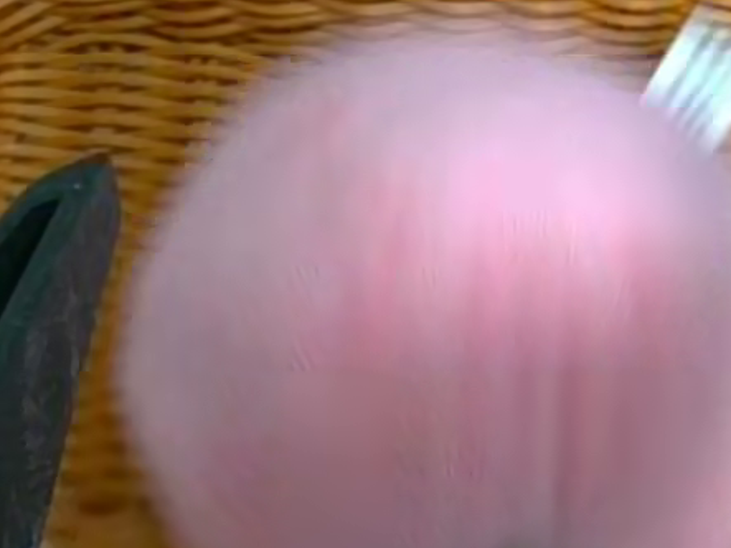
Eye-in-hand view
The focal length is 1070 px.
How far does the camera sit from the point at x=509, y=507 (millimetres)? Its depth is about 172 millimetres.
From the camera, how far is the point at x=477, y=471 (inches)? That's 7 inches.
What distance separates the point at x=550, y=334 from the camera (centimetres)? Estimated at 17 centimetres.
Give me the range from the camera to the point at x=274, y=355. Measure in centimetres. It's 17 centimetres away.
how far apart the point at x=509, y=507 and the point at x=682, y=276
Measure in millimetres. Around 47 millimetres, point to point.
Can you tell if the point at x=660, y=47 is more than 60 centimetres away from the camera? No
